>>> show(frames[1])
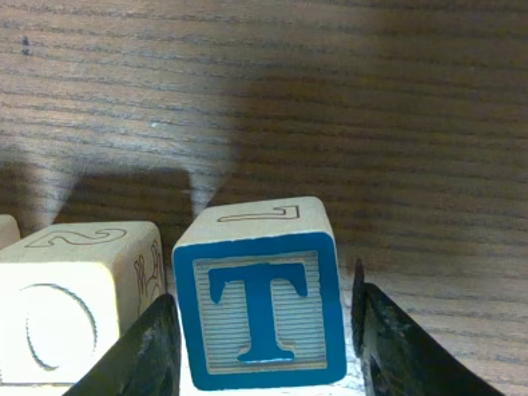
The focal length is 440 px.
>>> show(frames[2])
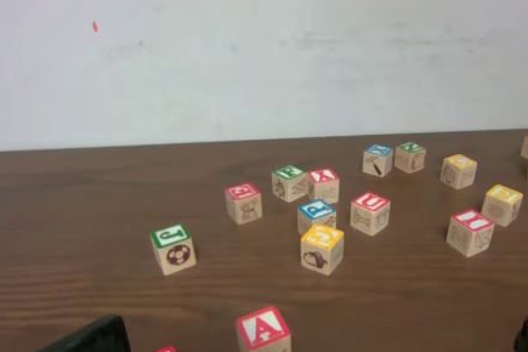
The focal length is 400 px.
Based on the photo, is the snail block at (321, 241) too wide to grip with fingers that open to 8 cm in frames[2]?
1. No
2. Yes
1.

